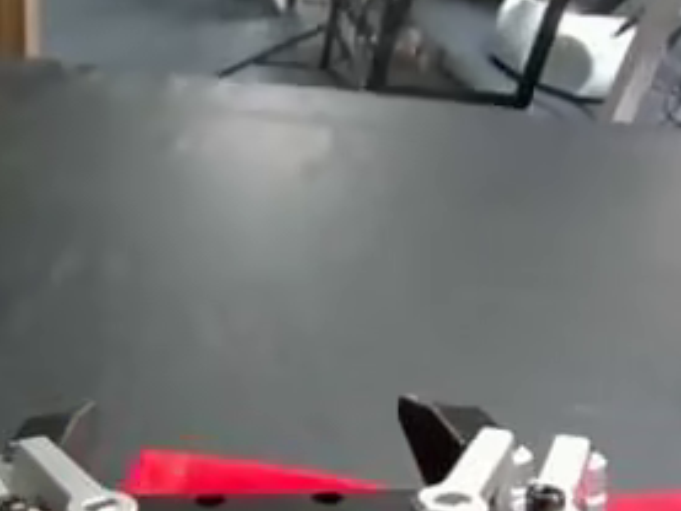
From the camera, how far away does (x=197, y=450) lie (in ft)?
0.957

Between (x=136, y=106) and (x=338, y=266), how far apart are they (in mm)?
182

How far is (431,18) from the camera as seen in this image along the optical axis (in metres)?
3.449

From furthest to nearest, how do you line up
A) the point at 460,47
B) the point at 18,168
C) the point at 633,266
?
1. the point at 460,47
2. the point at 633,266
3. the point at 18,168

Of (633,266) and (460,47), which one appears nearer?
(633,266)

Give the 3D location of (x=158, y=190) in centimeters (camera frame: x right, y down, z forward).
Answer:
(-9.8, -3.5, 42.3)

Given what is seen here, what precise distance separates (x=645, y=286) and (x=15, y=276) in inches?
12.80

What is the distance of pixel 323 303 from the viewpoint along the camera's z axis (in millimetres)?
381

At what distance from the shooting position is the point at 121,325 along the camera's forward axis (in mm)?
334

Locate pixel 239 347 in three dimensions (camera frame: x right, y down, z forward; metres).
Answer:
(-0.043, 0.039, 0.341)

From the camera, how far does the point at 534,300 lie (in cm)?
42.3

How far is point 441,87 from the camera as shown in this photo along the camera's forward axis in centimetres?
284.1

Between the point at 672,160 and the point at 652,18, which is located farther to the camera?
the point at 652,18

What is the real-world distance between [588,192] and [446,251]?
0.142 m

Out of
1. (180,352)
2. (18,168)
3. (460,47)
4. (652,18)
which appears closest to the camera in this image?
(180,352)

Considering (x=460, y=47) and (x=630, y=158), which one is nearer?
(x=630, y=158)

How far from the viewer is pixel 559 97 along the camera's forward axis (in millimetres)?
2936

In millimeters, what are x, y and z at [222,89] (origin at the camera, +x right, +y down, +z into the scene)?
(-81, -112, 540)

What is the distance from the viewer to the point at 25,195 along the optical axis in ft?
1.290

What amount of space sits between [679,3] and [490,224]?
1.488 metres

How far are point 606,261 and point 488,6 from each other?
3512 millimetres

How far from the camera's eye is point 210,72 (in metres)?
2.564
